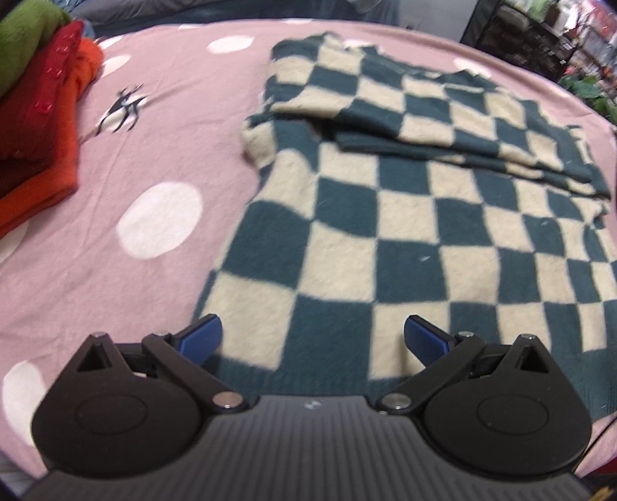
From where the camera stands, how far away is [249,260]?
0.17m

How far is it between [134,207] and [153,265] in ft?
0.19

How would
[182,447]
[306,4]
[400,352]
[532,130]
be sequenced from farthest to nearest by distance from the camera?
[306,4] → [532,130] → [400,352] → [182,447]

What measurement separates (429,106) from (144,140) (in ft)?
0.96

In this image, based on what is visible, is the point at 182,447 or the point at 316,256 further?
the point at 316,256

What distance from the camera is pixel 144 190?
205mm

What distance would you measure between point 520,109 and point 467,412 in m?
0.36

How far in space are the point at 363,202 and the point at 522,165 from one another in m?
0.20

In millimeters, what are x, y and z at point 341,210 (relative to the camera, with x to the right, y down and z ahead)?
(21, -26, 203)

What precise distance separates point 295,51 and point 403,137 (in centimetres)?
16.0

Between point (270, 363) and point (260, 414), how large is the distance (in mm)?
93

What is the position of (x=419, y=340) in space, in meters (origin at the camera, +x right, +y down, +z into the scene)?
(0.049, 0.042, 0.119)

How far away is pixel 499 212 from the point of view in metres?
0.22

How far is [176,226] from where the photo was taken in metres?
0.19

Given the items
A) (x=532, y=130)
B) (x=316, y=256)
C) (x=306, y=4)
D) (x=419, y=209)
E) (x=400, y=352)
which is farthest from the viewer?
(x=306, y=4)

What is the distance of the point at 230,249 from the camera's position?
0.560 feet

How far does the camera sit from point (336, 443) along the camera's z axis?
1.87 inches

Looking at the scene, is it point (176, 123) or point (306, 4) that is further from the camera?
point (306, 4)

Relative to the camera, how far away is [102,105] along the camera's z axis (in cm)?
25.2

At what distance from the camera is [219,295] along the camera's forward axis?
0.16 meters

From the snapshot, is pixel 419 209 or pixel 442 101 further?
pixel 442 101

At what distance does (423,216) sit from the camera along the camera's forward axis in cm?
21.0

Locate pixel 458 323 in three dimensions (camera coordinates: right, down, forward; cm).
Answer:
(9.6, 4.9, 16.5)
